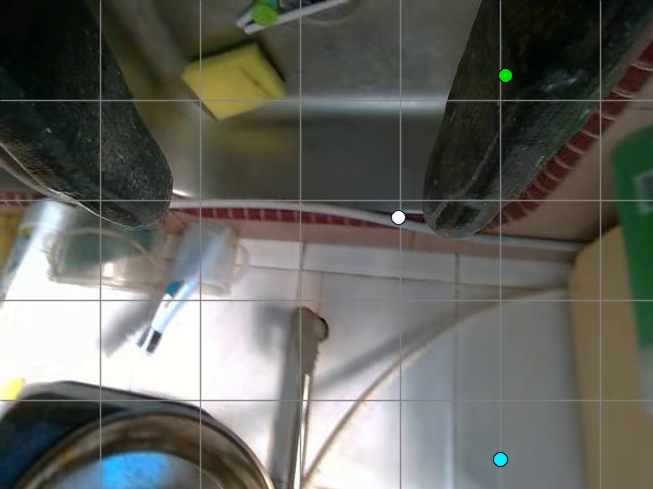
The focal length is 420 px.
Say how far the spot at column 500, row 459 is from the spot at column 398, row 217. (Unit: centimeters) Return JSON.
{"answer_cm": 27.2}
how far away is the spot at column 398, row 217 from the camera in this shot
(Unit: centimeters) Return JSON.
{"answer_cm": 43.6}
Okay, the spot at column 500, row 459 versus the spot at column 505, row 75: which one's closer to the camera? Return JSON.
{"answer": "spot at column 505, row 75"}
